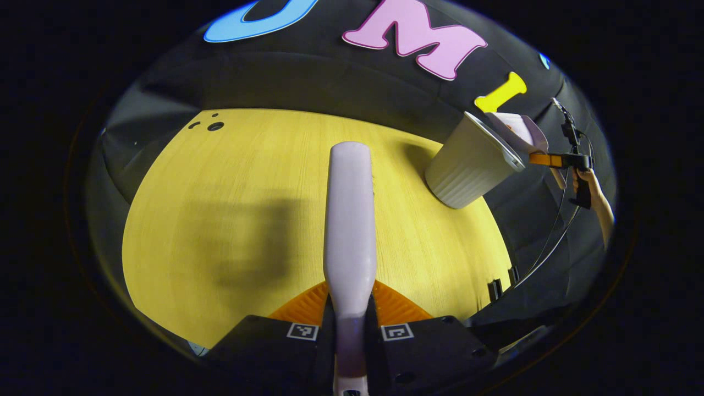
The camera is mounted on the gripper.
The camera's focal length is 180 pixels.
(1) Identify whichever of the point at 314,316 and the point at 333,169 lies farther from the camera.
Solution: The point at 333,169.
(2) How much more depth does the point at 248,199 have than the broom located at 350,220 (cm)?
Solution: 14.0 centimeters.
(3) what's the gap in depth from the point at 264,258 to the point at 467,159
Report lengths in cm.
Solution: 9.6 centimeters.
(4) is the point at 204,215 closer than 10 centimeters to the camera
Write 1 for yes and 0 for no.
Solution: 0
